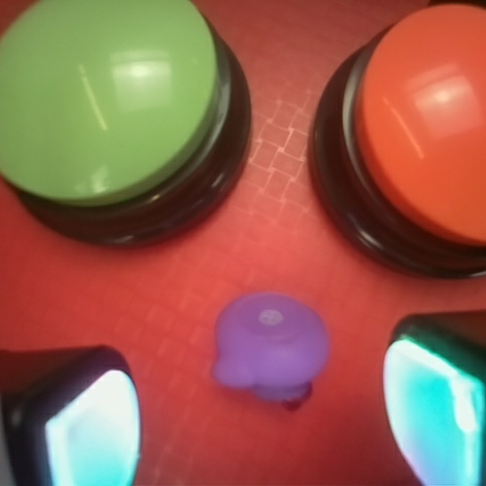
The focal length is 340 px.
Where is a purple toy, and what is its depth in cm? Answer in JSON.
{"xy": [271, 349], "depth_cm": 8.2}
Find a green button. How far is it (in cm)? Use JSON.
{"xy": [99, 101], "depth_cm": 8.4}
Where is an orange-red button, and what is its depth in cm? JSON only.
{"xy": [475, 123], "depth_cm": 8.2}
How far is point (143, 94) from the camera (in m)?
0.084
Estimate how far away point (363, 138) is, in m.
0.084
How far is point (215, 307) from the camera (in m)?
0.109
